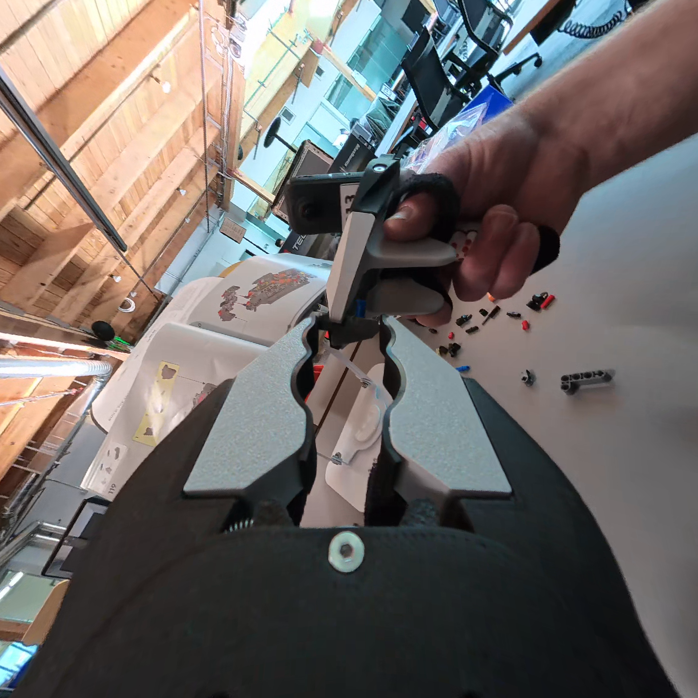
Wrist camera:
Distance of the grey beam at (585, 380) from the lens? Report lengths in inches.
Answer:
Around 9.1 inches.
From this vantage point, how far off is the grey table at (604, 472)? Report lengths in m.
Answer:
Roughly 0.201 meters from the viewpoint.
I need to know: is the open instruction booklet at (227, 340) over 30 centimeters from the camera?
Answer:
Yes
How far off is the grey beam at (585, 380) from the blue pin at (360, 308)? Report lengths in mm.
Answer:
204 millimeters
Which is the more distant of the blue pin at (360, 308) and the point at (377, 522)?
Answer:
My answer is the point at (377, 522).
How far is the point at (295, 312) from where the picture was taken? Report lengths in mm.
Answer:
The camera is 382 millimeters from the point at (295, 312).
